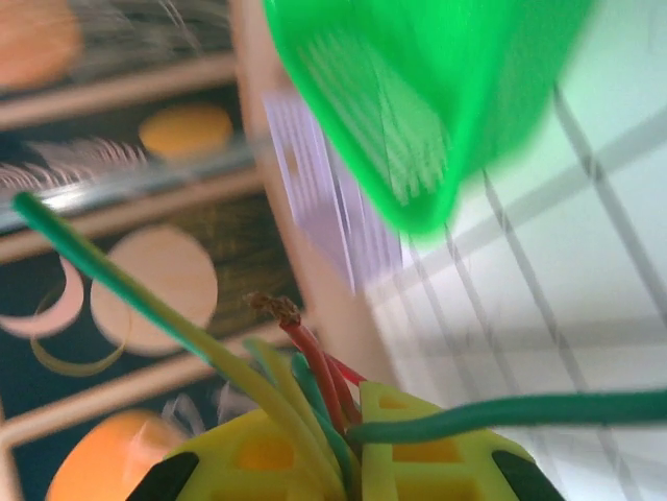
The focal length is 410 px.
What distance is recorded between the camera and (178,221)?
0.893 metres

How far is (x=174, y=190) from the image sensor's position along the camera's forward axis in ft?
2.974

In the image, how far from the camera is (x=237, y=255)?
89.6cm

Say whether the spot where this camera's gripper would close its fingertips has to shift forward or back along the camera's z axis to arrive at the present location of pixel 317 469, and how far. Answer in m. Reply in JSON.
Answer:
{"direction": "back", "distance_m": 0.034}

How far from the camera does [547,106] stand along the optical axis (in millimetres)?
257

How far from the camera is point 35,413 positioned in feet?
2.524

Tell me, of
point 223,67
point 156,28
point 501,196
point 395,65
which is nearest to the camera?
point 501,196

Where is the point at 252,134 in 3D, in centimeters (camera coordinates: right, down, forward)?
(-18.2, -27.2, 92.9)

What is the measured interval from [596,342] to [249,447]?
0.295 metres

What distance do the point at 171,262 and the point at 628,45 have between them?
0.838 metres

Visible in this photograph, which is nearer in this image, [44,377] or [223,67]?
[223,67]

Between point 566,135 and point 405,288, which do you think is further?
point 405,288

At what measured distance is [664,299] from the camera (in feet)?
0.747

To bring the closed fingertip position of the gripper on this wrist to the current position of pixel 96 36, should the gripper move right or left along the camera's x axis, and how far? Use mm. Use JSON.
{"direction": "left", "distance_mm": 320}

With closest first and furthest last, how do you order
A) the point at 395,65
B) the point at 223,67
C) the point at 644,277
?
the point at 644,277 → the point at 395,65 → the point at 223,67

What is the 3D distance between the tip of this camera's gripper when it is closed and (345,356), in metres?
0.801

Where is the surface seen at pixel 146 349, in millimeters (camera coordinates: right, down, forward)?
(-376, 190, 825)

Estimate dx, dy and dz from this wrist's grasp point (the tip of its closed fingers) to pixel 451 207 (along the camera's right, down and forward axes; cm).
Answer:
(6.5, -6.1, 14.0)

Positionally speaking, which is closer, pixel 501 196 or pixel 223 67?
pixel 501 196

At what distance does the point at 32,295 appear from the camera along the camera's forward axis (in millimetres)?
815

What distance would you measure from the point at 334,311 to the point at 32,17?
67.8 centimetres

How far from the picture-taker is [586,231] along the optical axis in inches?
10.35

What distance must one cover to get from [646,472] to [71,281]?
3.067 feet

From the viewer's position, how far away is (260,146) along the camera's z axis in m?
0.941

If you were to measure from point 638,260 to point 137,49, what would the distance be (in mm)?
655

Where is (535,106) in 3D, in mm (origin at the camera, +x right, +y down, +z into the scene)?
(122, -90, 248)

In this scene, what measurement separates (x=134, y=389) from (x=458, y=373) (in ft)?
2.060
